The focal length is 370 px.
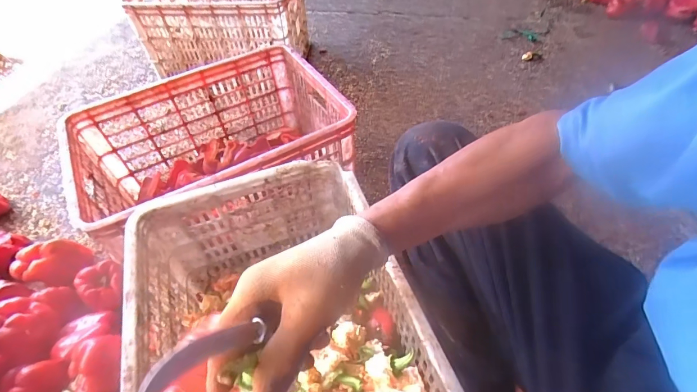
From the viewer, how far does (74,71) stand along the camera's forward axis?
119.5cm

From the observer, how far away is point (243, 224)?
0.676m

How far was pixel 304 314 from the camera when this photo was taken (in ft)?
0.838

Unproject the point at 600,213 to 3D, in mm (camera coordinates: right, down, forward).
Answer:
(249, 18, 364)

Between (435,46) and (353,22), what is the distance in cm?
27.8

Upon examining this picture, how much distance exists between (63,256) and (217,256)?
34.4cm

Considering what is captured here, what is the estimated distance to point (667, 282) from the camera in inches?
11.71

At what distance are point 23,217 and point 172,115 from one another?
474mm

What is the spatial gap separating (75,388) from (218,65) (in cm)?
64.7

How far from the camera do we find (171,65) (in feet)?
3.514

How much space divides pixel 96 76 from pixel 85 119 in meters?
0.598

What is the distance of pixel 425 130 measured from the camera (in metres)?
1.042

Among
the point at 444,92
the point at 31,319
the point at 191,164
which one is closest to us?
the point at 31,319

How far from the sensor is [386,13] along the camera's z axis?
1.168 m

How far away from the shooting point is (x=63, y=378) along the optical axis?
622mm

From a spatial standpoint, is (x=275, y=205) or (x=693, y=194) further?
(x=275, y=205)

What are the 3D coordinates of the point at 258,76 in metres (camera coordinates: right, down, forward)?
(-0.203, -0.270, 0.825)

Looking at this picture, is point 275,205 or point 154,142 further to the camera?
point 154,142

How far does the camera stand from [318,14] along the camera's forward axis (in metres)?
1.187

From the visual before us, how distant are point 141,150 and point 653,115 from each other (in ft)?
2.891

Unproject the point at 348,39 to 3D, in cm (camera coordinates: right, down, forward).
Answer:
(-0.1, -49.1, 114.7)

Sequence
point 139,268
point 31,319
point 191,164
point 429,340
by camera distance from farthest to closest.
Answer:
point 191,164, point 31,319, point 139,268, point 429,340
